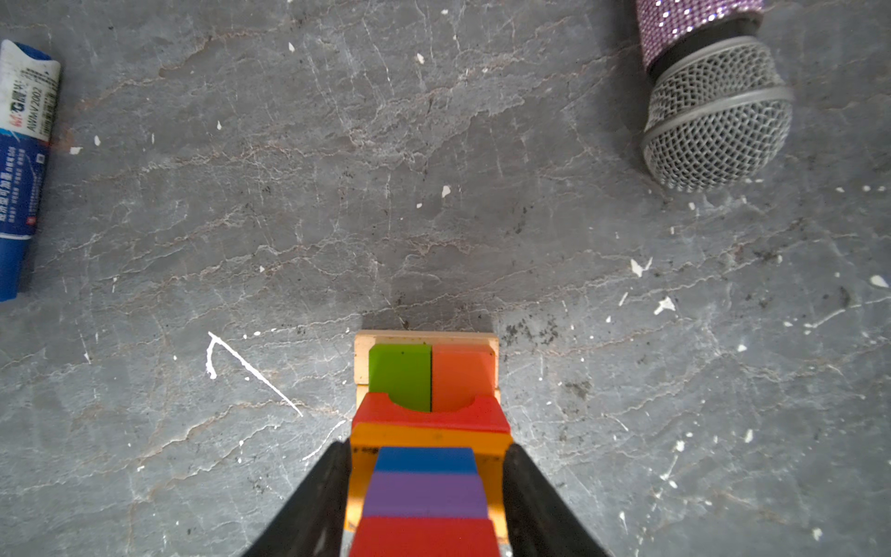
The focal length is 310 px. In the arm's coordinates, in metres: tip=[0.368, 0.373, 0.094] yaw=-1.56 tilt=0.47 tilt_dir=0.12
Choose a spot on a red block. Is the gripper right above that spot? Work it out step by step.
Red block: pixel (481, 416)
Spot straight below the gripper: (423, 456)
Error right in the picture: about 0.021 m
Error up in the picture: about 0.000 m
Picture right, in the arm's axes = (cos(yaw), sin(yaw)) = (cos(-1.56), sin(-1.56)) = (0.011, -1.000)
Picture up, in the arm's axes = (-sin(yaw), cos(yaw)) = (1.000, 0.011)
Move = error right * picture right + error up * picture up = 0.021 * (0.011, -1.000) + 0.000 * (1.000, 0.011) = (0.000, -0.021) m
Target = tip + move = (0.368, 0.373) + (0.000, -0.021) = (0.368, 0.352) m
Distance to move = sqrt(0.000^2 + (-0.021)^2) = 0.021 m
Lined up (within 0.02 m)? 0.021 >= 0.02, so no
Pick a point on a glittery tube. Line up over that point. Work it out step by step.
Glittery tube: pixel (666, 18)
Spot straight below the gripper: (423, 456)
Error right in the picture: about 0.106 m
Error up in the picture: about 0.157 m
Picture right, in the arm's axes = (cos(yaw), sin(yaw)) = (cos(-1.56), sin(-1.56)) = (0.011, -1.000)
Picture up, in the arm's axes = (-sin(yaw), cos(yaw)) = (1.000, 0.011)
Move = error right * picture right + error up * picture up = 0.106 * (0.011, -1.000) + 0.157 * (1.000, 0.011) = (0.158, -0.104) m
Target = tip + move = (0.368, 0.373) + (0.158, -0.104) = (0.526, 0.269) m
Distance to move = sqrt(0.158^2 + (-0.104)^2) = 0.189 m
Lined up before moving (within 0.02 m)? 0.189 >= 0.02, so no
